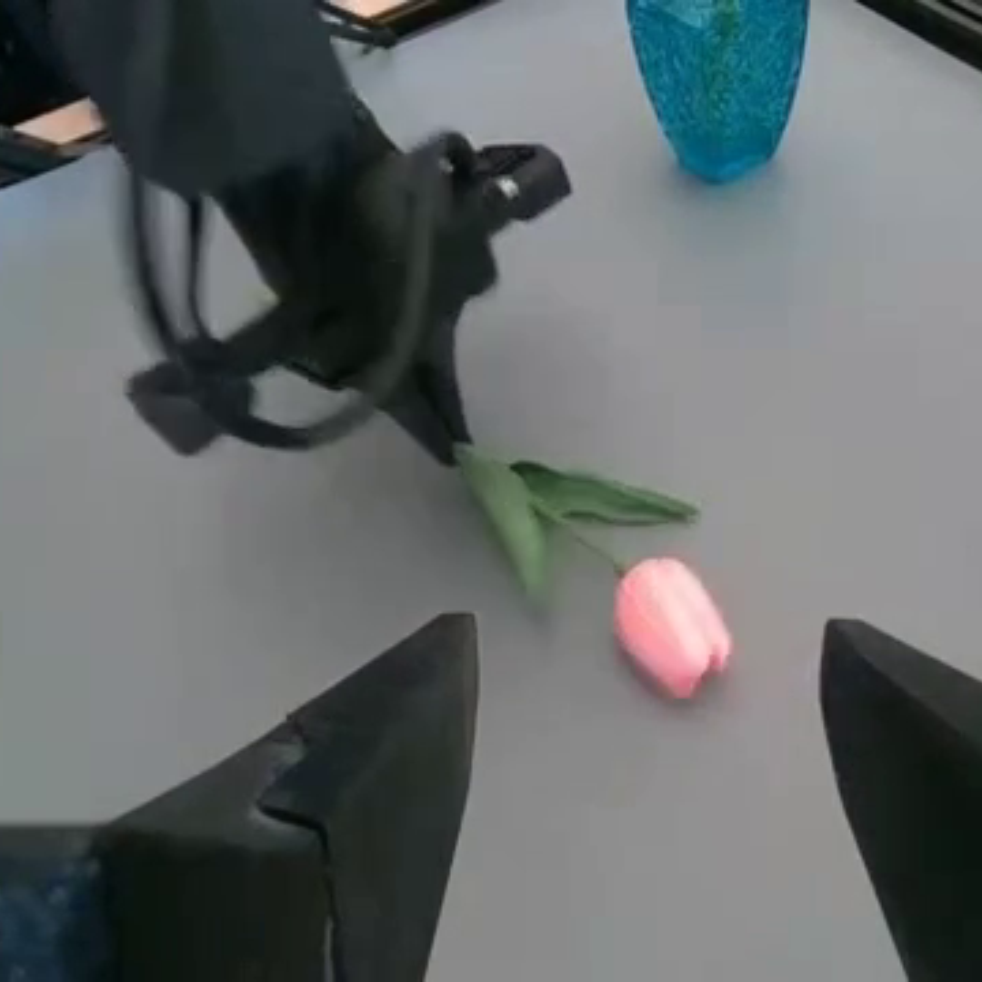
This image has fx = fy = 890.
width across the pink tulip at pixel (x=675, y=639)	4.5cm
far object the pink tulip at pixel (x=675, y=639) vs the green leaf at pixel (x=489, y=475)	The green leaf
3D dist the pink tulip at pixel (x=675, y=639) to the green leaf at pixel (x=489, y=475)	11.5cm
